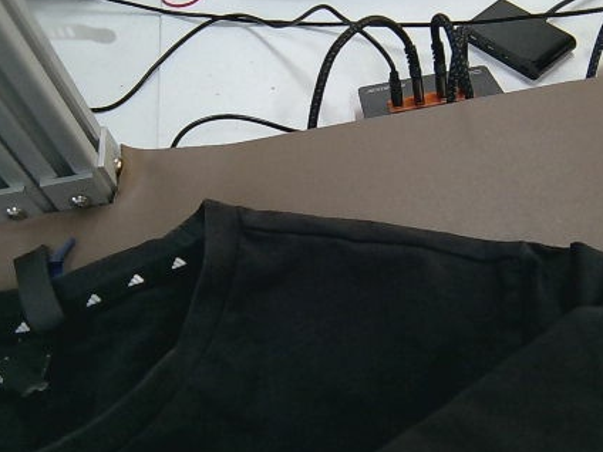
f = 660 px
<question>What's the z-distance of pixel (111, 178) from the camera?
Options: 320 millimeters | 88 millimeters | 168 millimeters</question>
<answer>320 millimeters</answer>
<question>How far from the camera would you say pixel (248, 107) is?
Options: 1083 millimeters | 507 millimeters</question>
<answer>507 millimeters</answer>
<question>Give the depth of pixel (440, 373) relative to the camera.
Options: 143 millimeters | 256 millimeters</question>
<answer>256 millimeters</answer>
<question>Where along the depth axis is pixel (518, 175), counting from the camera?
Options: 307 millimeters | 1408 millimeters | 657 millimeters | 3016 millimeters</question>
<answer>307 millimeters</answer>
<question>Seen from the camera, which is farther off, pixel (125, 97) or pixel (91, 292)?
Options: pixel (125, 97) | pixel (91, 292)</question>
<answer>pixel (125, 97)</answer>
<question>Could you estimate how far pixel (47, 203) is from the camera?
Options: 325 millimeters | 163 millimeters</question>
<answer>325 millimeters</answer>
